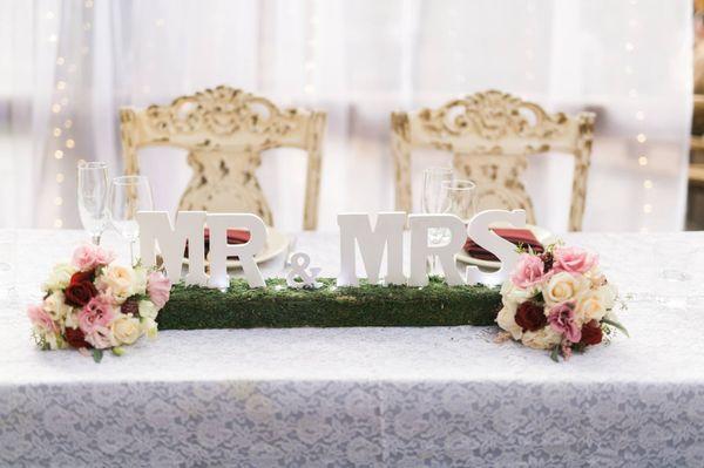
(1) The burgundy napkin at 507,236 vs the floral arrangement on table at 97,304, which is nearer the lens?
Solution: The floral arrangement on table.
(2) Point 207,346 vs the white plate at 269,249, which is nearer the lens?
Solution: Point 207,346.
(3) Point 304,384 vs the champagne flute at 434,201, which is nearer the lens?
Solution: Point 304,384.
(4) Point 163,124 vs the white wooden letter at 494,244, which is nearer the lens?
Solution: The white wooden letter at 494,244.
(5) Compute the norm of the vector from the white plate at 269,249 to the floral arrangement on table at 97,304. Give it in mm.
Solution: ~674 millimeters.
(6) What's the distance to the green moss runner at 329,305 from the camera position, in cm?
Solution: ~266 centimeters.
